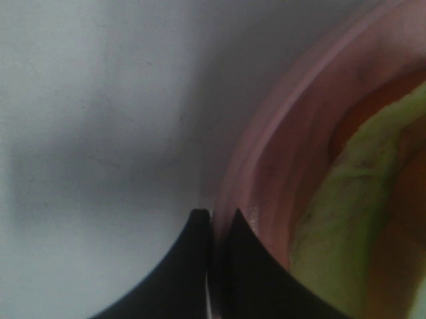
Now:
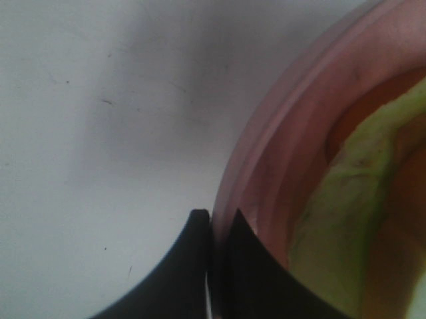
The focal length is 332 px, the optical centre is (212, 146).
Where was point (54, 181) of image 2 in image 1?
out of view
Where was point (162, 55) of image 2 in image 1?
[74, 120]
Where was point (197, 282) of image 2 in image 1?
on the gripper
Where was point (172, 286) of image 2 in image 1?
on the gripper
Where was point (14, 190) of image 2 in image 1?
out of view
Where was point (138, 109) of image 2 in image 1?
[51, 204]
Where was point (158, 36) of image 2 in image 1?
[59, 94]
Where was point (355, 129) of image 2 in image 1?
moved
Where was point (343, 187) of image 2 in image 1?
moved
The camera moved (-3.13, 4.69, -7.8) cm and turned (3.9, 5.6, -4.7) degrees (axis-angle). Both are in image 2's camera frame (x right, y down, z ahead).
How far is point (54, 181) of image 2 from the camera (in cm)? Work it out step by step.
In image 1: out of view, so can't triangulate
Estimated depth ~ 19.5 cm
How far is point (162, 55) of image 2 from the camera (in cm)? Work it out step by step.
In image 1: (74, 120)
Lens distortion: small
Corrected for the turn = (74, 120) rotated by (-3.9, -5.6, 4.7) degrees = (37, 129)
Shift in x = 37 - 162 = -125 px
Pixels from centre = 37 - 212 = -175 px
Depth = (focal length * move right - pixels from centre * move ahead) / shift = (332 * (-3.13) - (-175) * (-7.8)) / (-125) = (-1039.16 - 1365) / (-125) = -2404.16 / (-125) = 19.2 cm
